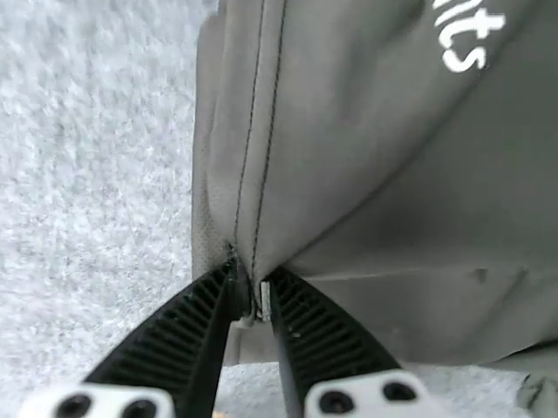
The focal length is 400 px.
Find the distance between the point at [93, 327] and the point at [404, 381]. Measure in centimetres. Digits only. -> 19.2
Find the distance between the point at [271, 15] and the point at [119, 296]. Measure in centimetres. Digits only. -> 15.8
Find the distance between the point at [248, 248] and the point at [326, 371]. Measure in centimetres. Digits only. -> 6.3
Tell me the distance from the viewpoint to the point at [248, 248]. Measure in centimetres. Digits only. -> 14.0
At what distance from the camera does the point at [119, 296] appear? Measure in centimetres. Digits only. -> 20.9
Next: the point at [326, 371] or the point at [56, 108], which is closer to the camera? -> point at [326, 371]
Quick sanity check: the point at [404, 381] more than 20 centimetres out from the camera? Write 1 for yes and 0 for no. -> 0
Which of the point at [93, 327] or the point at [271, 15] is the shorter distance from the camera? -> point at [271, 15]
